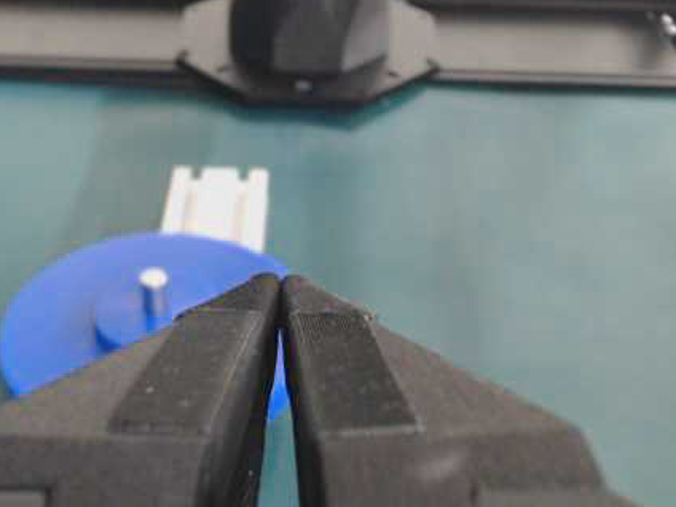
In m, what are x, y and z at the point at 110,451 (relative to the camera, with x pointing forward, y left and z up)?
(0.086, 0.019, -0.017)

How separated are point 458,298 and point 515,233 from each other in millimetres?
80

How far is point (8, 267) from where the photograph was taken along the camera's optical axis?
0.542 metres

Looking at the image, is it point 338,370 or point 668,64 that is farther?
point 668,64

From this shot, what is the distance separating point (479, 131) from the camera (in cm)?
71.1

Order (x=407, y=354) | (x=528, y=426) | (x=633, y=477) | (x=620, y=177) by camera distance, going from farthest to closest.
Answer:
(x=620, y=177) → (x=633, y=477) → (x=407, y=354) → (x=528, y=426)

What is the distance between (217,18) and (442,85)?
0.187 meters

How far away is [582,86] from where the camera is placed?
0.770 m

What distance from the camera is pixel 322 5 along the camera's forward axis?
2.258 feet

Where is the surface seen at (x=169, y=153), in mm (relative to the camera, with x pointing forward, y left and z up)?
(666, 111, 66)

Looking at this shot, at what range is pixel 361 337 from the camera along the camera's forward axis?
12.7cm

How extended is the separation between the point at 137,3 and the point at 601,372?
548 mm

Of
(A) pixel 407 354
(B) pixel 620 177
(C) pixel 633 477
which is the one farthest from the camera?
(B) pixel 620 177

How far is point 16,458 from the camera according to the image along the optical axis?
0.084 m

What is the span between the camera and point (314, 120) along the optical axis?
2.356 ft

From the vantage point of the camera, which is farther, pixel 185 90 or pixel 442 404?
pixel 185 90

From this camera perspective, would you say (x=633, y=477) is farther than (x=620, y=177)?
No

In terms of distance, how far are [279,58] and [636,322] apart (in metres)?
0.321

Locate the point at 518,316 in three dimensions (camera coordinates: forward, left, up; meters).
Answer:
(0.519, -0.092, -0.032)

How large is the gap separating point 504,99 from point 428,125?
0.255 ft

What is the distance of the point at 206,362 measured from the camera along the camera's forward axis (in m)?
0.115

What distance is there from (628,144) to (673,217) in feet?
0.340

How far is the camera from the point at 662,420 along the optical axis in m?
0.454
